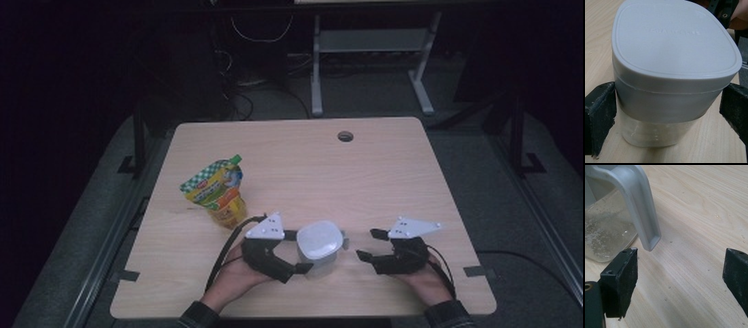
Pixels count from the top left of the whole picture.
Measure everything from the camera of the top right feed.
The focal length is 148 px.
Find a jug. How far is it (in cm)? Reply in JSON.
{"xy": [674, 68], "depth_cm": 7.6}
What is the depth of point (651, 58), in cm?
6.7
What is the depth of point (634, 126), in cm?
10.1
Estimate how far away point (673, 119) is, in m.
0.086
